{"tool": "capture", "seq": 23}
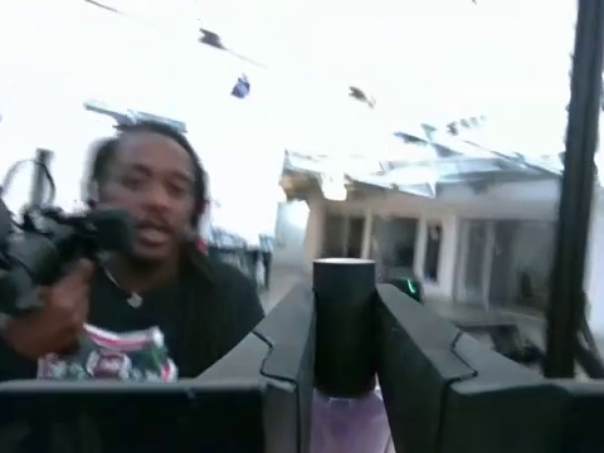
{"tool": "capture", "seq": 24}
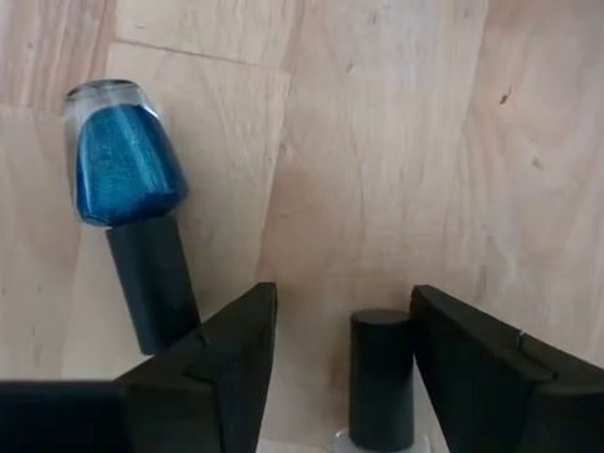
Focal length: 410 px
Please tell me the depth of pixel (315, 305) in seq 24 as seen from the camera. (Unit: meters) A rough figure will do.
0.1 m

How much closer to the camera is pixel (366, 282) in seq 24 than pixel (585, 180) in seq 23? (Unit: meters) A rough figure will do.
0.5 m

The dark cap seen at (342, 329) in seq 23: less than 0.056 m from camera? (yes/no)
no

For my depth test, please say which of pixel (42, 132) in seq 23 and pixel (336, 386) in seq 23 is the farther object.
pixel (42, 132) in seq 23

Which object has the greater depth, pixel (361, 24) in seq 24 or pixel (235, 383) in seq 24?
pixel (361, 24) in seq 24

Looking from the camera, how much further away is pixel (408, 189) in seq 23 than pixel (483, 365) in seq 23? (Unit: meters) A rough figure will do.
4.6 m

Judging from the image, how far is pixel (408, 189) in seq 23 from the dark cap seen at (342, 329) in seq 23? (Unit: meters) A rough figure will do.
4.7 m

